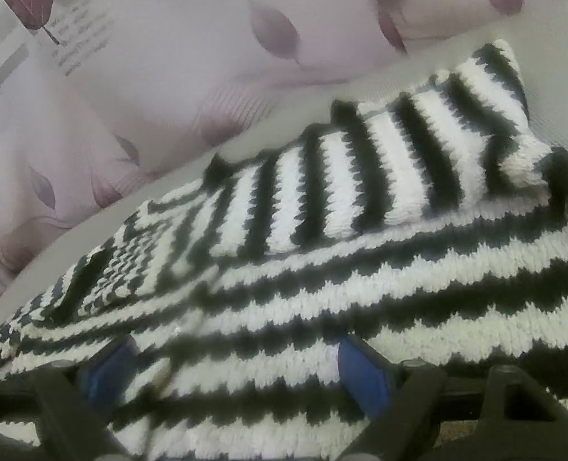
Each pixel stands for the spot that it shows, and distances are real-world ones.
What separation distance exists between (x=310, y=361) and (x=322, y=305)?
0.101ft

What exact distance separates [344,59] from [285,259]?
1.214 ft

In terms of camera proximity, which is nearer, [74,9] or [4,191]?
[74,9]

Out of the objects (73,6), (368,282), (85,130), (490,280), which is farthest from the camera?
(85,130)

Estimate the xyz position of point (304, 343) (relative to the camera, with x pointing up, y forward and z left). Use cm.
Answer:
(-4.8, 17.3, -0.9)

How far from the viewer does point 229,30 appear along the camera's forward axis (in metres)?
0.487

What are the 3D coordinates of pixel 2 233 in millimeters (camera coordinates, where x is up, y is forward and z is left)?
(-5, 690, 552)

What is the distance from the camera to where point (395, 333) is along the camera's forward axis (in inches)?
6.09

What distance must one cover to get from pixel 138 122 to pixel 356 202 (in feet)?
1.406

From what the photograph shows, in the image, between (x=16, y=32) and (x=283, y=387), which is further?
(x=16, y=32)

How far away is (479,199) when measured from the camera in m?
0.181

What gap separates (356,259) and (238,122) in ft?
1.342

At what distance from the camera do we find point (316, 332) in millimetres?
175

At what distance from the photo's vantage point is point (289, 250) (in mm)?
231

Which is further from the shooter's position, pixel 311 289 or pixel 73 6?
pixel 73 6

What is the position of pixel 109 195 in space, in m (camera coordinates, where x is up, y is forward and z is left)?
(0.058, 0.641, 0.284)

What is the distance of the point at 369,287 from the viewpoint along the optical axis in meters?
0.181

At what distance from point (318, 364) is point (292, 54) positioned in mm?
445

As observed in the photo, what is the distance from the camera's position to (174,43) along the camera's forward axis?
0.491m

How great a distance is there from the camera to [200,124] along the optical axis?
1.837 feet

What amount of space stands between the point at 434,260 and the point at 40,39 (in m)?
0.555

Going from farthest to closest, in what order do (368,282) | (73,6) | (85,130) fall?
(85,130) → (73,6) → (368,282)

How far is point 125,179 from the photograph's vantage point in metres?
0.617
